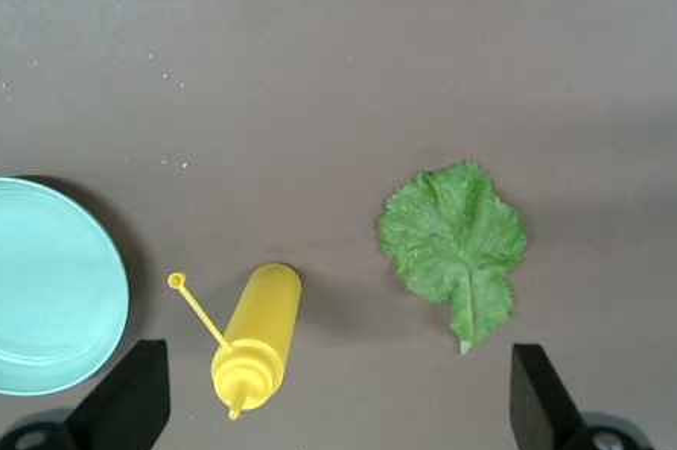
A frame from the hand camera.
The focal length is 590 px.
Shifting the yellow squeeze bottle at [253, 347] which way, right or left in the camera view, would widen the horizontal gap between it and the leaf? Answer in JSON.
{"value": "left"}
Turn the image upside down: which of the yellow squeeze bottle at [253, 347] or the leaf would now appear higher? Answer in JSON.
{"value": "the yellow squeeze bottle"}
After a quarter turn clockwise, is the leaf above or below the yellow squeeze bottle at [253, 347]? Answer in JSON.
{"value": "below"}
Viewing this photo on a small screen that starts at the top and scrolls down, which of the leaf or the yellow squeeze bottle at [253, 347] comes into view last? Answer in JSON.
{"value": "the yellow squeeze bottle"}
